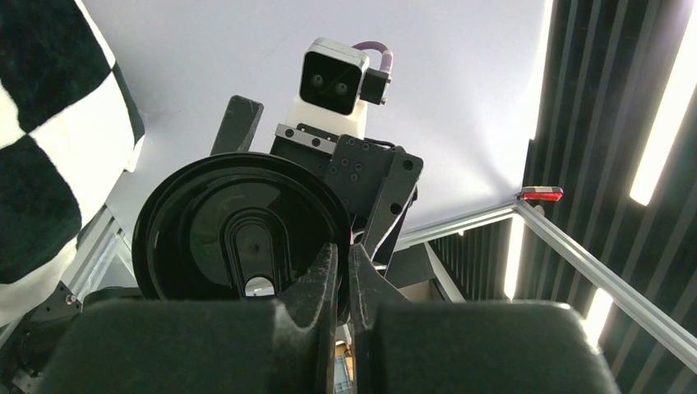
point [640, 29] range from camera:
177 cm
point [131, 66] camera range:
59 cm
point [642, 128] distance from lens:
191 cm
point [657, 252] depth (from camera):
205 cm
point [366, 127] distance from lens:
74 cm
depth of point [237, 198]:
15 cm
